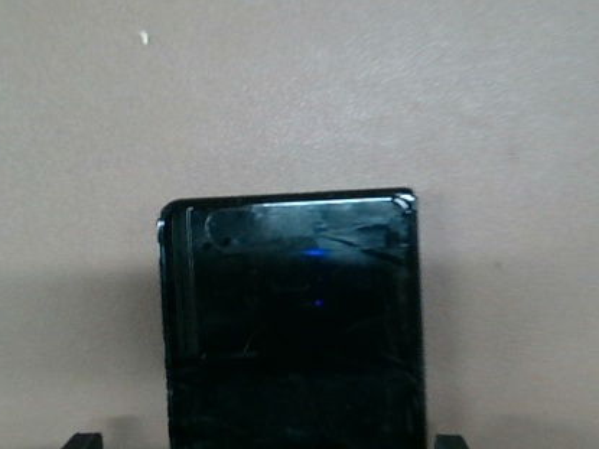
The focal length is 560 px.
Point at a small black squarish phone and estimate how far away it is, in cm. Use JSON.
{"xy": [292, 316], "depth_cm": 14.5}
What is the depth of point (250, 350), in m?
0.145
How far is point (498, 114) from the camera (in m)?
0.157
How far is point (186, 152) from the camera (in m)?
0.159
